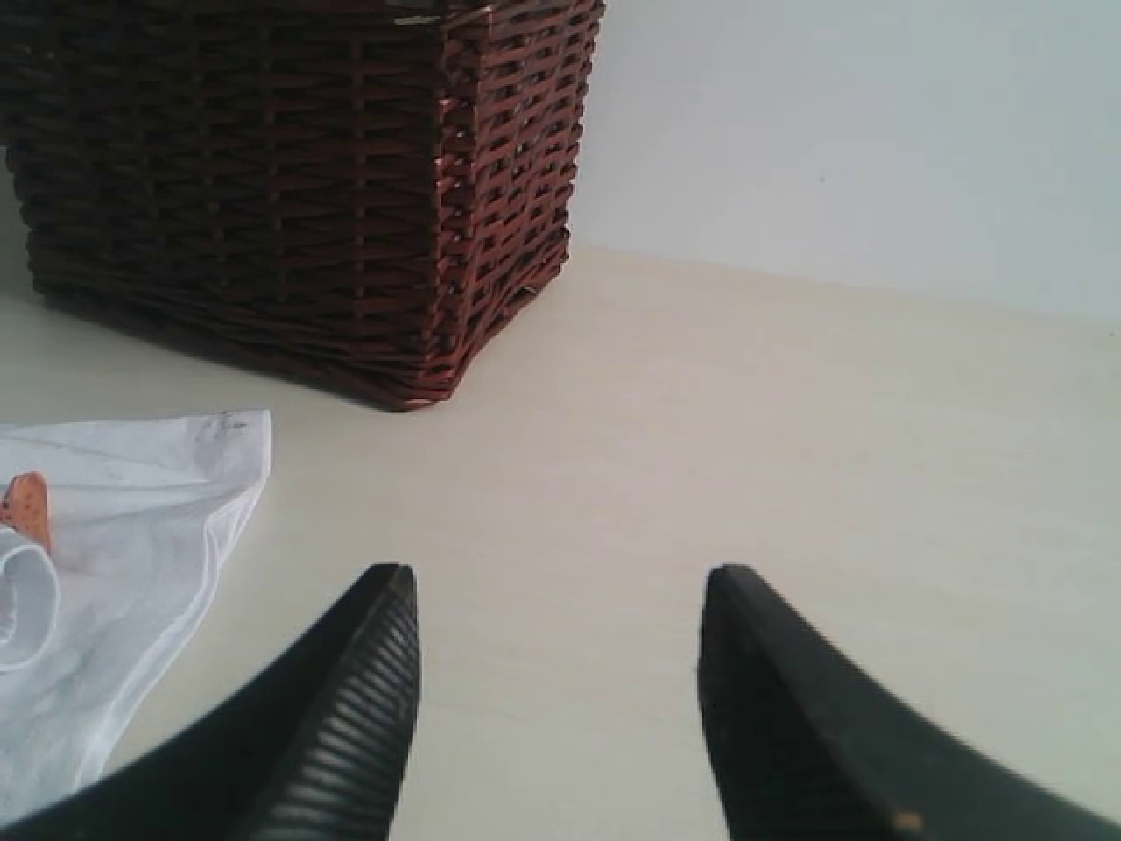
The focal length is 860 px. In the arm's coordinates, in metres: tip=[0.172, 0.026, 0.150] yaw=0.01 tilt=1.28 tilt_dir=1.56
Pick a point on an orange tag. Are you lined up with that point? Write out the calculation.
Orange tag: at (32, 508)
Where the gripper would land if it went straight down: below the picture
Error right in the picture ~ -0.191 m
Error up in the picture ~ 0.170 m
Picture right, in the arm's axes = (cos(yaw), sin(yaw)) = (cos(0.01), sin(0.01)) = (1.000, 0.010)
Picture up, in the arm's axes = (-sin(yaw), cos(yaw)) = (-0.010, 1.000)
Move = error right * picture right + error up * picture up = -0.191 * (1.000, 0.010) + 0.170 * (-0.010, 1.000) = (-0.193, 0.168) m
Target = tip + move = (0.172, 0.026) + (-0.193, 0.168) = (-0.021, 0.194) m
Length of the move = sqrt((-0.193)**2 + 0.168**2) = 0.256 m
Lined up (within 0.02 m)? 0.256 >= 0.02, so no
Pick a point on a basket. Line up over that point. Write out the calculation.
Basket: at (312, 191)
Where the gripper would land if it went straight down: below the picture
Error right in the picture ~ -0.107 m
Error up in the picture ~ 0.309 m
Picture right, in the arm's axes = (cos(yaw), sin(yaw)) = (cos(0.01), sin(0.01)) = (1.000, 0.010)
Picture up, in the arm's axes = (-sin(yaw), cos(yaw)) = (-0.010, 1.000)
Move = error right * picture right + error up * picture up = -0.107 * (1.000, 0.010) + 0.309 * (-0.010, 1.000) = (-0.110, 0.308) m
Target = tip + move = (0.172, 0.026) + (-0.110, 0.308) = (0.062, 0.334) m
Length of the move = sqrt((-0.110)**2 + 0.308**2) = 0.327 m
Lined up before moving (within 0.02 m)? 0.327 >= 0.02, so no
